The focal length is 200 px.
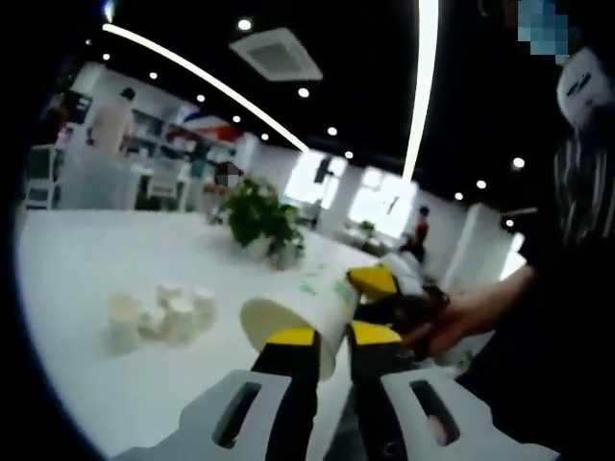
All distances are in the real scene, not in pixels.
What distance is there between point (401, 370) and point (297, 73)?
279.9 centimetres

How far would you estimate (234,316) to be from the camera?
45.0cm

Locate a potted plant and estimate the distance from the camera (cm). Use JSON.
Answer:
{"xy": [261, 215], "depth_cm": 75.6}

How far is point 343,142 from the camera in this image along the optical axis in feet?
16.594

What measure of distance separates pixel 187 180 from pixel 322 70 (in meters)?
2.298

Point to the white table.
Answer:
(86,259)

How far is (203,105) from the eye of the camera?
3.713 meters

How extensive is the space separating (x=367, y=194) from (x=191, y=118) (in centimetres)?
511.1

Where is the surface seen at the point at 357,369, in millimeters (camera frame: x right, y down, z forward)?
(11, 52, 68)

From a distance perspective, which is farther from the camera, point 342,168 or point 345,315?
point 342,168

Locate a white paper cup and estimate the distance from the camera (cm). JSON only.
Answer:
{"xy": [293, 317], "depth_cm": 10.2}

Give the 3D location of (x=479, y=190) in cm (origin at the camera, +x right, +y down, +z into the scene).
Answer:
(375.9, -114.2, 403.4)

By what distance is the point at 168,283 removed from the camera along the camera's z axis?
319 mm

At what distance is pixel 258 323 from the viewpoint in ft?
0.367

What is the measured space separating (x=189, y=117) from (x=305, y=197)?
12.772ft

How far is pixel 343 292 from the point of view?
0.140 metres

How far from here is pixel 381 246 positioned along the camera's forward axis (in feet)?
10.533

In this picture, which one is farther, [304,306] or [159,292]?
[159,292]

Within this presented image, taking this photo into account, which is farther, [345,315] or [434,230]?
[434,230]

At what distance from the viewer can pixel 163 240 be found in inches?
24.32
